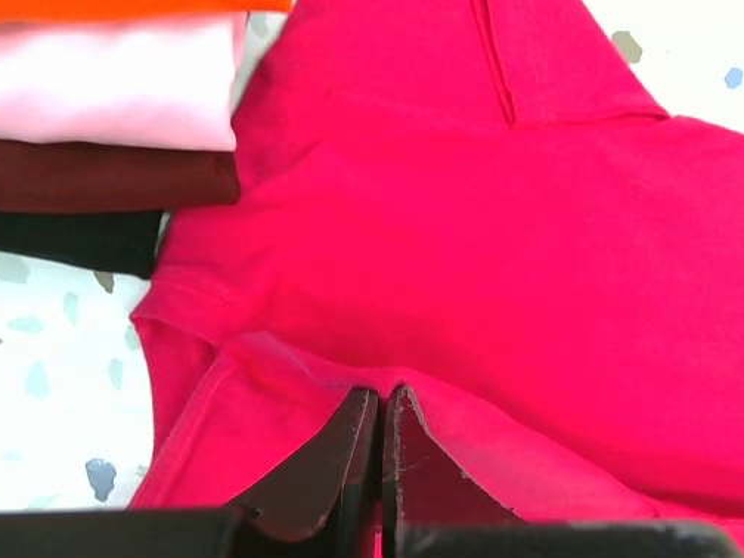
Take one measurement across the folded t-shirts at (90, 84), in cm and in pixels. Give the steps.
Physical span: about 3.8 cm
Opposite edges: (90, 24), (90, 142)
Span in the image = 142 - 24 = 118 px
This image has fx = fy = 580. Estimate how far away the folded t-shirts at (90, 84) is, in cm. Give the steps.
Distance = focal length * physical span / span in the image = 580 * 3.8 / 118 = 18.7 cm
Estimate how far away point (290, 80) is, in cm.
26.3
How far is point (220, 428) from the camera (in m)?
0.26
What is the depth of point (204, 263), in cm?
25.6
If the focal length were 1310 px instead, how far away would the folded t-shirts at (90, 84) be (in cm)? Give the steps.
Distance = focal length * physical span / span in the image = 1310 * 3.8 / 118 = 42.2 cm
